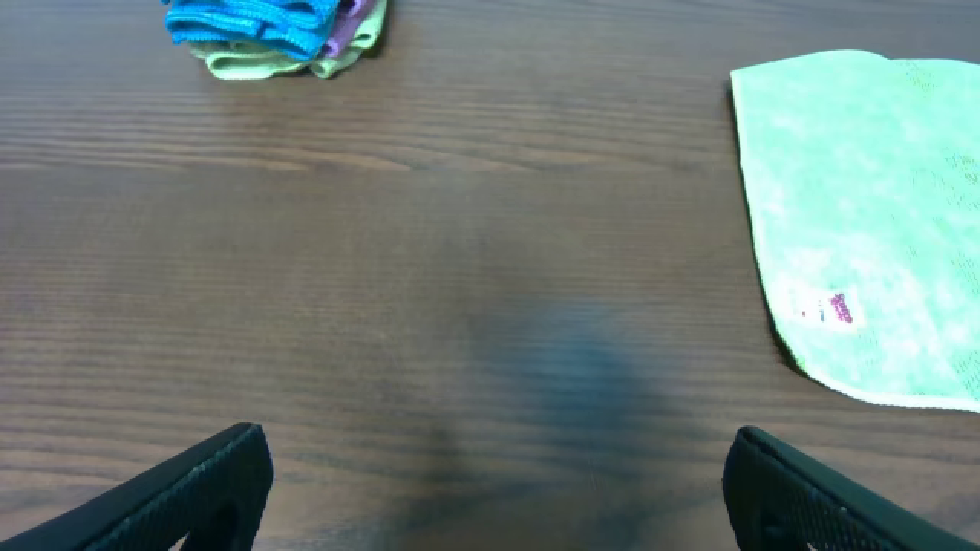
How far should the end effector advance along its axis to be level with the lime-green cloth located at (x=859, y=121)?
about 283 millimetres
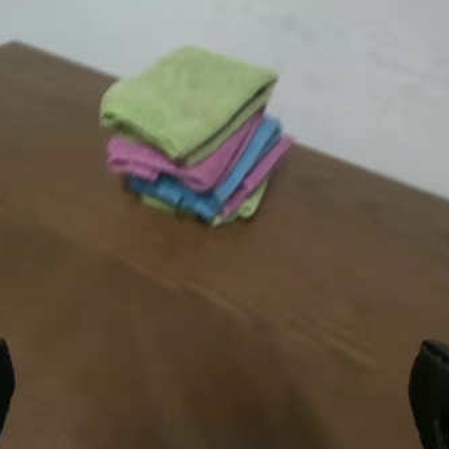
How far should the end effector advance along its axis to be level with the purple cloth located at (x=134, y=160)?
about 313 millimetres
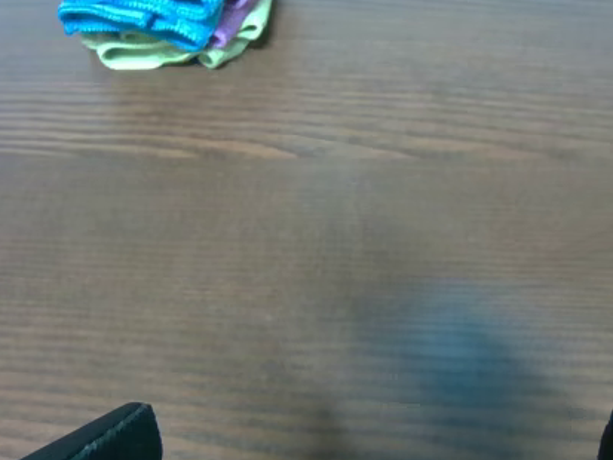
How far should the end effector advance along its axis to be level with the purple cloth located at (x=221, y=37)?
about 306 millimetres
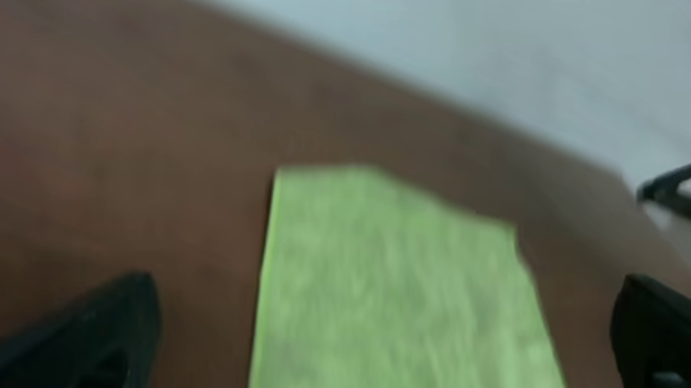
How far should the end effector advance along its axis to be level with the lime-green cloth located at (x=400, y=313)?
about 221 millimetres
